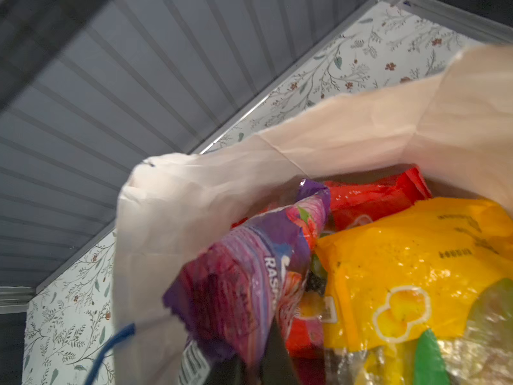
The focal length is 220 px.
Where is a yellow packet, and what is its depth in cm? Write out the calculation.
Pixel: (411, 266)
Edges: (428, 200), (446, 338)
Apparent size = √((446 - 428)² + (338 - 200)²) = 139 px
True size ≈ 8.4 cm
Distance from the camera = focal length × true size / apparent size = 220 × 8.4 / 139 = 13.3 cm
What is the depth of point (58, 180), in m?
0.44
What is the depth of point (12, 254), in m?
0.52
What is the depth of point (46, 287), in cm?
57.7
